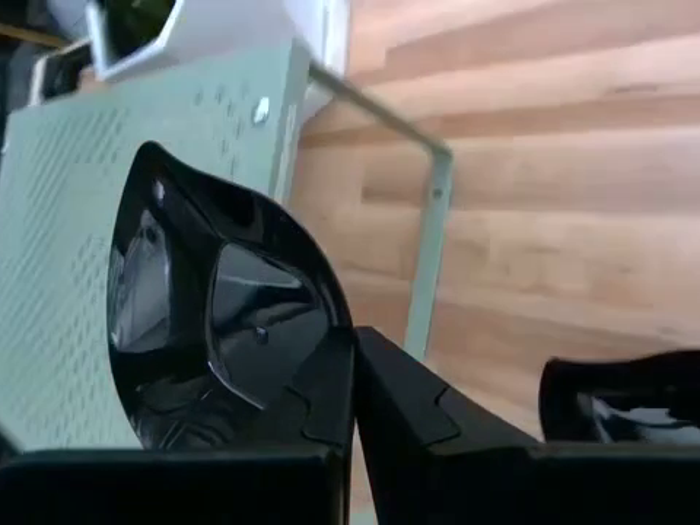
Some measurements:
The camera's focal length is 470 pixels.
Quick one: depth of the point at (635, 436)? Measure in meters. 0.209m
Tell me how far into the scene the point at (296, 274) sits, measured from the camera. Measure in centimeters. 11.6cm
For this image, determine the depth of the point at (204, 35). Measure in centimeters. 26.0cm
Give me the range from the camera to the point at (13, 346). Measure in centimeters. 30.8cm
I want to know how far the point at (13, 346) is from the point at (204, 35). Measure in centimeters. 24.5cm
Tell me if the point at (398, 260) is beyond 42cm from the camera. no
